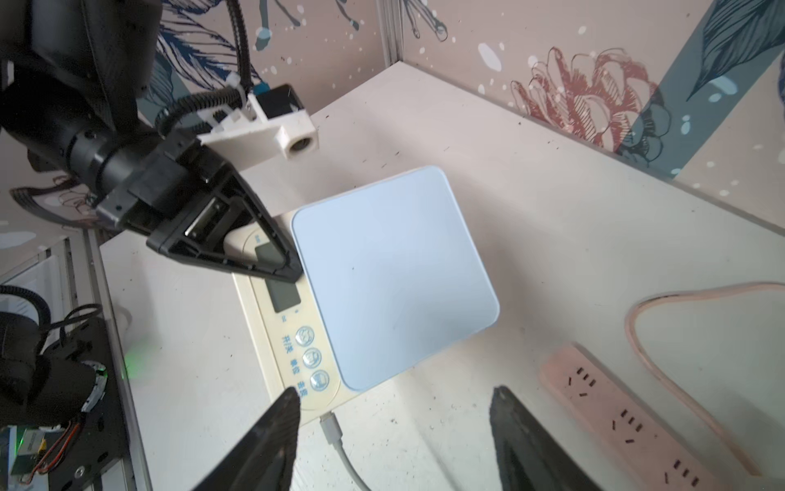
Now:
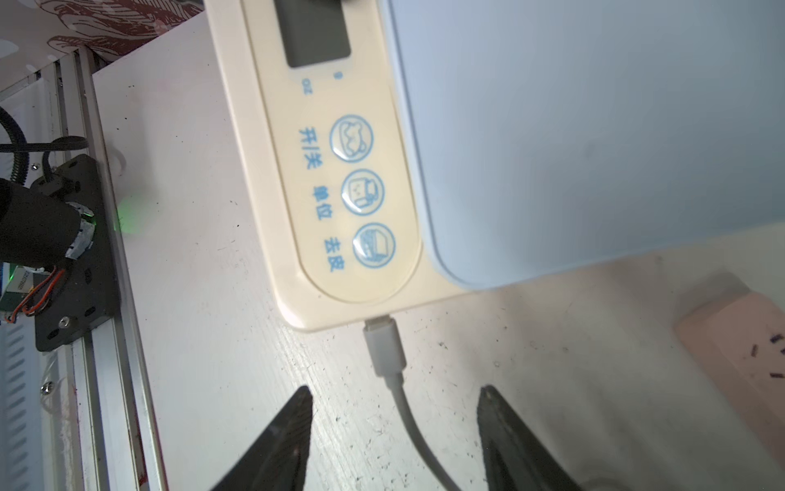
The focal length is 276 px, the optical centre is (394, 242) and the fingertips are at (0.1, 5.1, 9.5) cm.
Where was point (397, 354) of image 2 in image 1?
[337, 429]
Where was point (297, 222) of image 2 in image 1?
[284, 378]
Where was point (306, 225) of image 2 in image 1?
[288, 378]
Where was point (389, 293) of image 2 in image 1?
[328, 401]
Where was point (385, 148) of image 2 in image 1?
[319, 337]
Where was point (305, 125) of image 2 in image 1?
[284, 335]
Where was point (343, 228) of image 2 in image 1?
[305, 375]
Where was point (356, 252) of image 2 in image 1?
[312, 385]
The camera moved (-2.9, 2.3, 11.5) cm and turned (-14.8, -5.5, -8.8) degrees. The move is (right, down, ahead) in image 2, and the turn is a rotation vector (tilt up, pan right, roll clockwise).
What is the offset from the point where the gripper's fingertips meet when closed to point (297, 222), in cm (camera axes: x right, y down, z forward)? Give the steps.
In image 1: (284, 378)
Lens distortion: small, but non-square pixels can throw off triangulation
Estimated depth ≈ 8.5 cm
Right of the camera = (x - centre x) · depth / focal length = (297 - 394) · 8.5 / 276 = -3.0 cm
Down from the camera = (y - centre y) · depth / focal length = (222 - 242) · 8.5 / 276 = -0.6 cm
From the fingertips = (right, down, depth) - fingertips = (-3.0, -0.6, 8.5) - (0.1, 5.1, 9.5) = (-3.1, -5.7, -1.0) cm
Is that point where the fingertips would close? no
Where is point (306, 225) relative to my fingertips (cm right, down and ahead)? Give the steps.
In image 1: (288, 378)
Lens distortion: small, but non-square pixels can throw off triangulation
Estimated depth ≈ 8.5 cm
Right of the camera = (x - centre x) · depth / focal length = (306 - 394) · 8.5 / 276 = -2.7 cm
Down from the camera = (y - centre y) · depth / focal length = (225 - 242) · 8.5 / 276 = -0.5 cm
From the fingertips = (right, down, depth) - fingertips = (-2.7, -0.5, 8.5) - (0.1, 5.1, 9.5) = (-2.8, -5.6, -1.0) cm
Is that point where the fingertips would close? no
